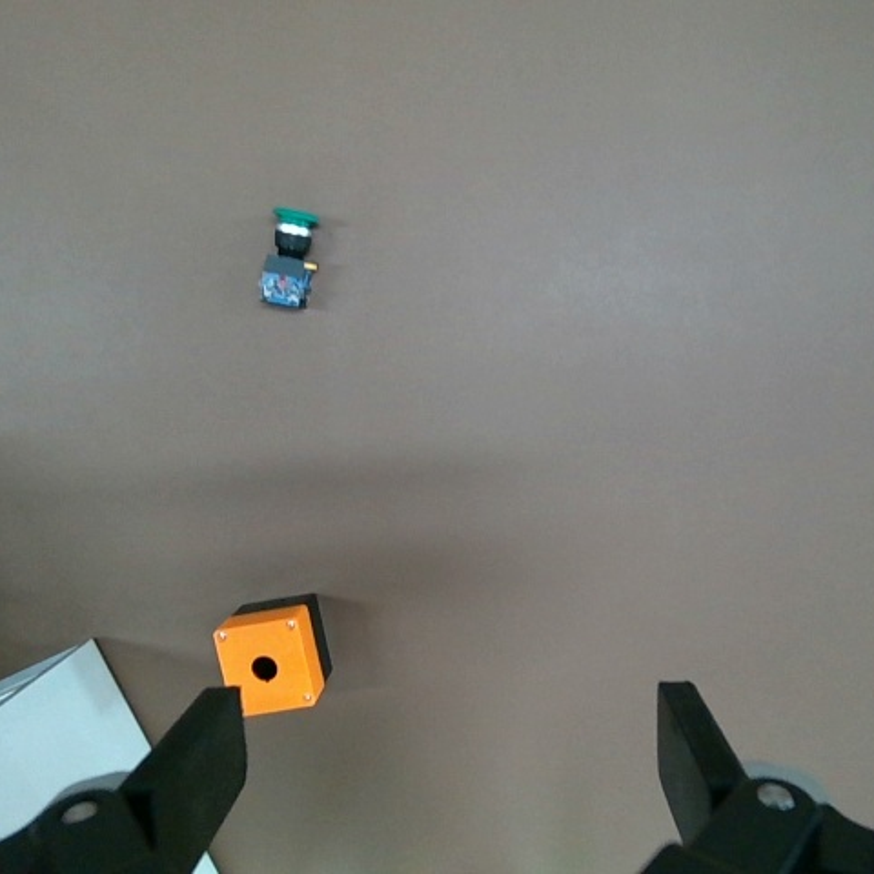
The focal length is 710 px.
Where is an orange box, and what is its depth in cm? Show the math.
Position in the image: (272, 645)
Edge pixels: (262, 601), (283, 708)
Size in pixels = √((283 - 262)² + (708 - 601)²) = 109 px
Physical size ≈ 9.3 cm
Depth = focal length × physical size / size in pixels = 710 × 9.3 / 109 = 60.6 cm
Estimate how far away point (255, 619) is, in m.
0.59
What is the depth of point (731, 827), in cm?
9.9
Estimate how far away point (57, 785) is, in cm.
53.0
